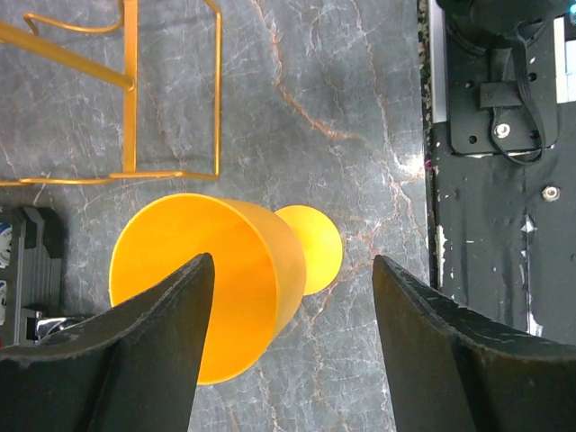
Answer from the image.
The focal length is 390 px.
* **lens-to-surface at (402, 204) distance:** 299 millimetres
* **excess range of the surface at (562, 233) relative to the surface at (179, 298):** 157 millimetres
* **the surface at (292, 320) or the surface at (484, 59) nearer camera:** the surface at (484, 59)
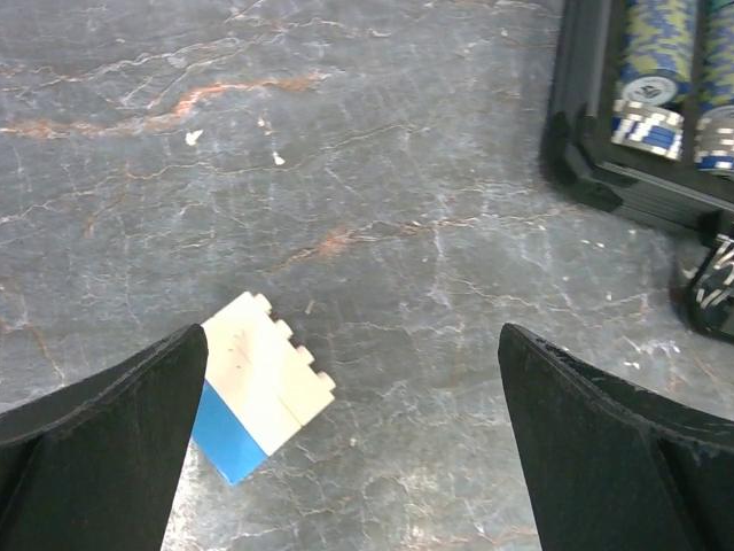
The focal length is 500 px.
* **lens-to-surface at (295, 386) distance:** 223 millimetres
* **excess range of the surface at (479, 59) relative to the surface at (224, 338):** 102 millimetres
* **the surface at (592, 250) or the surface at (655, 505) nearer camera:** the surface at (655, 505)
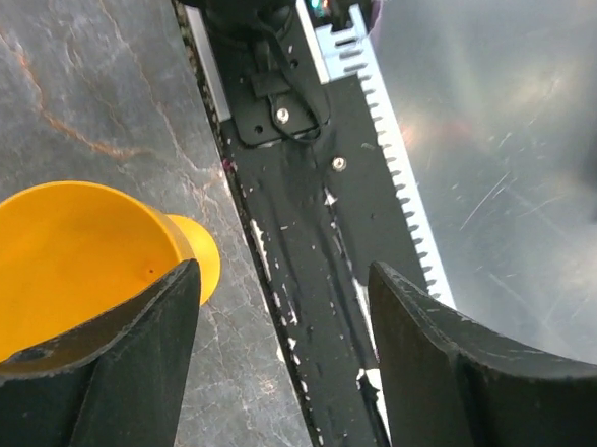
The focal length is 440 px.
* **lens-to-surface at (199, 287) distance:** 132 millimetres
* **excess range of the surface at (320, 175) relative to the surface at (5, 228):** 169 millimetres
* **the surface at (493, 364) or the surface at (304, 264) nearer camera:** the surface at (493, 364)
